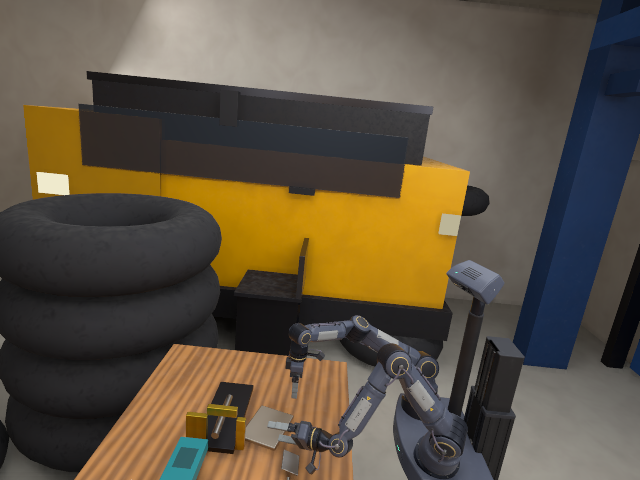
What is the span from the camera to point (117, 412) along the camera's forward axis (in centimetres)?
202.0

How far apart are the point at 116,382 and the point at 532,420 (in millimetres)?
2813

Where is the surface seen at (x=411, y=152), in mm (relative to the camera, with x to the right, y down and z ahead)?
(702, -671, 3057)

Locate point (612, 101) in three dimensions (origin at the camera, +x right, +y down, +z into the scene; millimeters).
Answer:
(2219, -1051, 3022)

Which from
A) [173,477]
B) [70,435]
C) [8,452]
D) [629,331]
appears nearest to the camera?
[173,477]

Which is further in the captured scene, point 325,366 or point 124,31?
point 124,31

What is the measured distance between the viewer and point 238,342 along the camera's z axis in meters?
2.957

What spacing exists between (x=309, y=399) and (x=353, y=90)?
360.8cm

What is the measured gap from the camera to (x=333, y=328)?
5.171 feet

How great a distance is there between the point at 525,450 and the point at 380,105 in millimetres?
2590

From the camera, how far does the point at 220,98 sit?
2890mm

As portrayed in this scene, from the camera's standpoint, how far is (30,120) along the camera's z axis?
9.802ft

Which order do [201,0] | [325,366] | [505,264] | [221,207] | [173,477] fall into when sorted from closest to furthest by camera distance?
[173,477], [325,366], [221,207], [201,0], [505,264]

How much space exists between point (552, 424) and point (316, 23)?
4.243 meters

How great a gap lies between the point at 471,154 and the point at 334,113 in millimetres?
2233

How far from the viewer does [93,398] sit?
1939 mm

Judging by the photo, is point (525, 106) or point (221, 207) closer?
point (221, 207)

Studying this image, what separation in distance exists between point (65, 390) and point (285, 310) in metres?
1.383

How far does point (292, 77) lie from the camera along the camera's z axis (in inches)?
172.31

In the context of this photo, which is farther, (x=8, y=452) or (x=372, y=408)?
(x=8, y=452)

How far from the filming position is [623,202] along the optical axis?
4182 millimetres

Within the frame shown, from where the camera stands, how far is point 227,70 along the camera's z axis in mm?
4379

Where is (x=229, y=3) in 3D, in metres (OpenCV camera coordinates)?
(-0.954, -2.492, 4.198)
